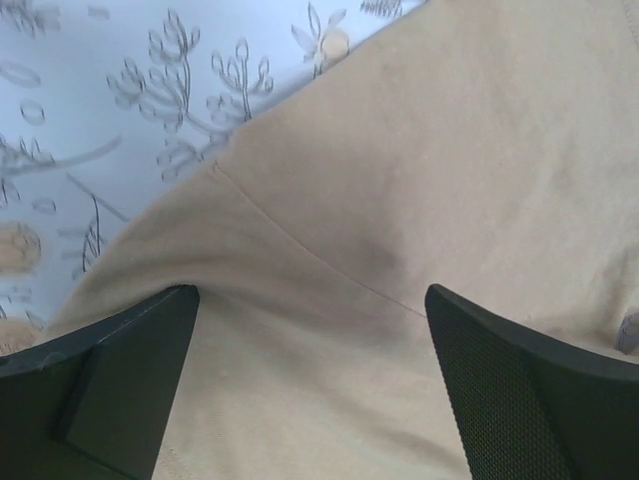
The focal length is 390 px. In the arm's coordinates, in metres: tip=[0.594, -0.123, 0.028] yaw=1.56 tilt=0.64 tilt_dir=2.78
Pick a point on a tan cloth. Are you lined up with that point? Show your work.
Tan cloth: at (462, 157)
Spot straight below the gripper: (304, 284)
Offset right in the image ≈ 0.066 m
Offset up in the image ≈ 0.049 m
Image right, in the arm's axes = (cos(yaw), sin(yaw)) = (cos(1.56), sin(1.56)) = (0.011, 1.000)
Image up, in the arm's axes = (-sin(yaw), cos(yaw)) = (-1.000, 0.011)
Move = offset right * image right + offset up * image up = 0.066 * (0.011, 1.000) + 0.049 * (-1.000, 0.011) = (-0.048, 0.067) m
New position = tip + move = (0.594, -0.123) + (-0.048, 0.067) = (0.546, -0.056) m
Distance to move = sqrt((-0.048)^2 + 0.067^2) = 0.082 m
Lined up (within 0.02 m)? 0.082 >= 0.02, so no
